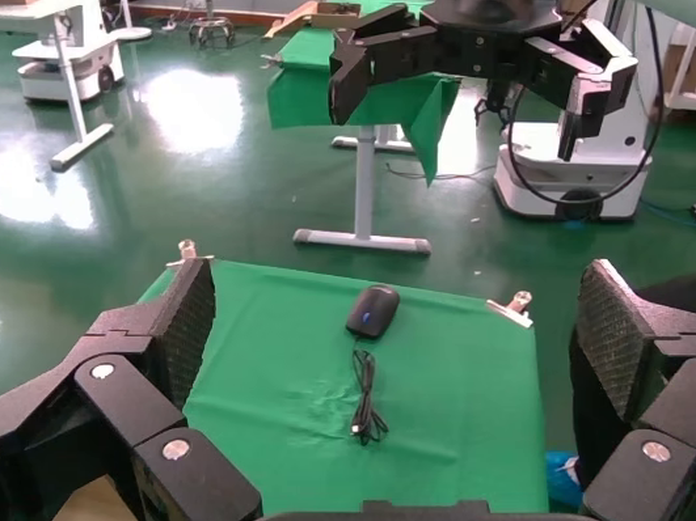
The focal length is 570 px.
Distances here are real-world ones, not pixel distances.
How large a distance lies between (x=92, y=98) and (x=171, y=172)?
1.234m

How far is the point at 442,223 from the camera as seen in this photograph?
8.074 feet

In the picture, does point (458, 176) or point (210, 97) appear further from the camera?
point (210, 97)

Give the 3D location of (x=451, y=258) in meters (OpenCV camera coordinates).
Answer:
(0.409, -0.009, 2.243)

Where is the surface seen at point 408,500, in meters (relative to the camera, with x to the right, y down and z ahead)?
(0.065, 0.259, 0.617)

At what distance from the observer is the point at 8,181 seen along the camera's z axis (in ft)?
8.964

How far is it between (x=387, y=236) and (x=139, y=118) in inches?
74.24

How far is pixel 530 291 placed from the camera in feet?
6.851

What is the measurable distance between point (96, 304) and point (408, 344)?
5.082 ft

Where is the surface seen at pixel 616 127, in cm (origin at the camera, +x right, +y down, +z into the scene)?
(108.7, -53.9, 225.9)

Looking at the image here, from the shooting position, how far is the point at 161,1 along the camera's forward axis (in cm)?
529.1

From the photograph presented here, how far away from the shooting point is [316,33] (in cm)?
208.7

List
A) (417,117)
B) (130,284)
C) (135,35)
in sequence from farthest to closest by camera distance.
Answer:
(135,35) > (130,284) > (417,117)

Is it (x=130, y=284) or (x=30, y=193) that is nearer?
(x=130, y=284)

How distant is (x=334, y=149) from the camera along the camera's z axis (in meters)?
3.081

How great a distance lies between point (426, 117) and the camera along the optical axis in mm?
1559

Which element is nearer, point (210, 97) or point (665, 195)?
point (665, 195)

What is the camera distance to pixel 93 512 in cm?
59.7

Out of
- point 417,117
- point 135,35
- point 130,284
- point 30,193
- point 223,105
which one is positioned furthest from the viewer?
point 135,35

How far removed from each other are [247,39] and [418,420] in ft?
15.591

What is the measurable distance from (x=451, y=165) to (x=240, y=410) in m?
2.427

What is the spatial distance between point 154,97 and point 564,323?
293.8 centimetres

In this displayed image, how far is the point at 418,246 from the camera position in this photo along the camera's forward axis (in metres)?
2.242
